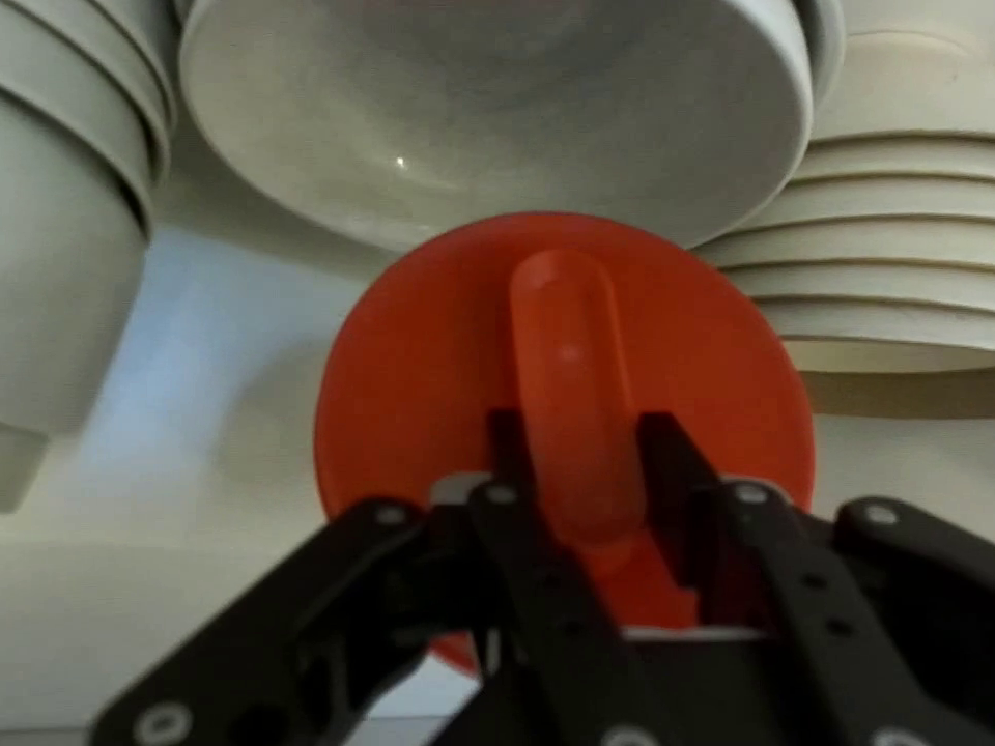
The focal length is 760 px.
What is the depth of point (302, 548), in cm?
11.2
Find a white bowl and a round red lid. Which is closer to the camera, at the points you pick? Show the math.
White bowl: pixel (498, 136), depth ≈ 25.5 cm
Round red lid: pixel (425, 353), depth ≈ 17.8 cm
Depths: 17.8 < 25.5
Answer: round red lid
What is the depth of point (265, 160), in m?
0.247
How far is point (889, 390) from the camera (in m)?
0.363
